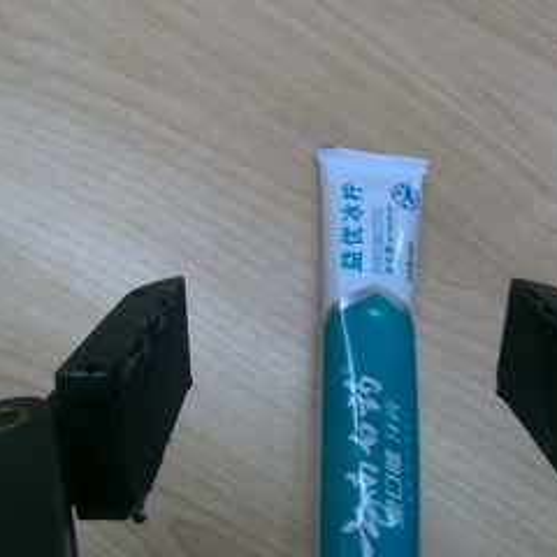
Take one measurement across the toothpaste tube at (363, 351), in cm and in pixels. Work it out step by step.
True size ≈ 3.2 cm
Endpoints: (323, 351), (414, 351)
Size in pixels = 414 - 323 = 91 px
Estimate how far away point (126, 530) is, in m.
0.16
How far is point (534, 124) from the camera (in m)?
0.24
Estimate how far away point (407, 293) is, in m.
0.18
